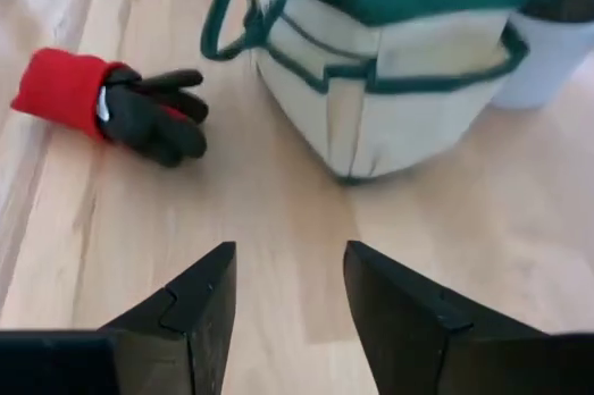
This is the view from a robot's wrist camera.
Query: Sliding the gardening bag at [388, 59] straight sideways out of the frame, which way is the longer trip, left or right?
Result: left
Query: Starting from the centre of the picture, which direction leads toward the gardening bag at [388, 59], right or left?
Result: right
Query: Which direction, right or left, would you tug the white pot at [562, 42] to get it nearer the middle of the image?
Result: left
